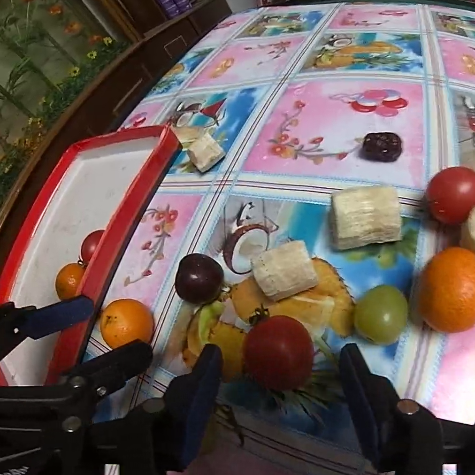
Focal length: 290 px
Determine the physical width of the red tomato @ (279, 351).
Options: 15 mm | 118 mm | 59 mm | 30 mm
30 mm
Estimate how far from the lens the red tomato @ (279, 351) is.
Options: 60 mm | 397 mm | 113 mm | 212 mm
113 mm
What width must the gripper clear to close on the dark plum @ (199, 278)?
26 mm
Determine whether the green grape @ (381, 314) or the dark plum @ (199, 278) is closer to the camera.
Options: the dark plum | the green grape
the green grape
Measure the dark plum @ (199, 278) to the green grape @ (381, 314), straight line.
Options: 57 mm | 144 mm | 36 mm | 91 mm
91 mm
